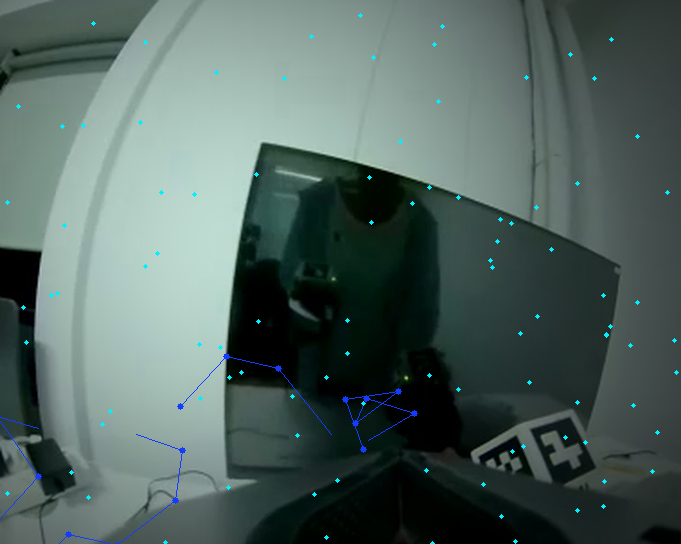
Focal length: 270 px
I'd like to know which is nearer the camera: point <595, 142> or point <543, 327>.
Point <543, 327>

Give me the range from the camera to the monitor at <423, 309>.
Roughly 29.7 centimetres

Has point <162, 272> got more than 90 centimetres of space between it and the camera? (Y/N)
N

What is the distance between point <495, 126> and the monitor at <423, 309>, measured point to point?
Roughly 68.1 centimetres

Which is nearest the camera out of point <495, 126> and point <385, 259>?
Point <385, 259>

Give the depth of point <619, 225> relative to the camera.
Roughly 64.8 centimetres

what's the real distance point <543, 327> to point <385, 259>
Roughly 26.3 centimetres

